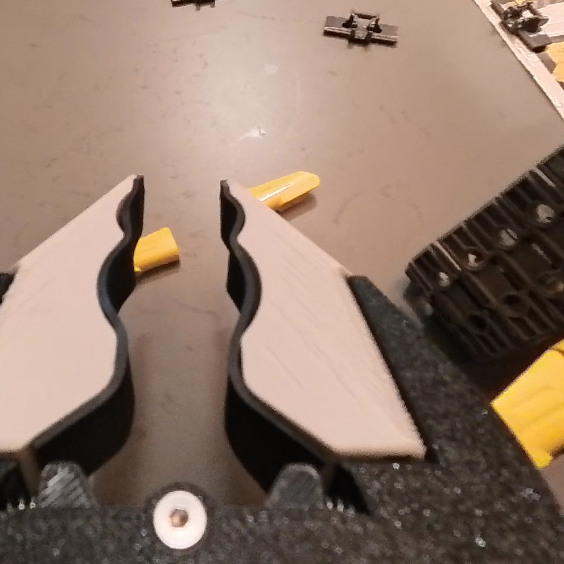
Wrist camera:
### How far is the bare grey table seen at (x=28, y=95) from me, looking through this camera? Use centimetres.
20.5 centimeters from the camera.

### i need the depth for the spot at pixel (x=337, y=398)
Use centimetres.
7.6 centimeters, roughly.

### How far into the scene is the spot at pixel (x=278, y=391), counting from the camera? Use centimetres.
The spot at pixel (x=278, y=391) sits about 7.5 centimeters away.

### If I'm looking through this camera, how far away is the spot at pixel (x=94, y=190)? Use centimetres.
19.2 centimeters or so.

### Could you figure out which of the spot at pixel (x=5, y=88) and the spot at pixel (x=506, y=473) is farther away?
The farther one is the spot at pixel (x=5, y=88).

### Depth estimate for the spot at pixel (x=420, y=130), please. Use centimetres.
Depth: 22.5 centimeters.

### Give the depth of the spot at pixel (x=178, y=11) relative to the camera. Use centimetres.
Close to 23.7 centimeters.

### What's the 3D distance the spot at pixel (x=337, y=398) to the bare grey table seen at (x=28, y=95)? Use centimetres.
22.0 centimeters

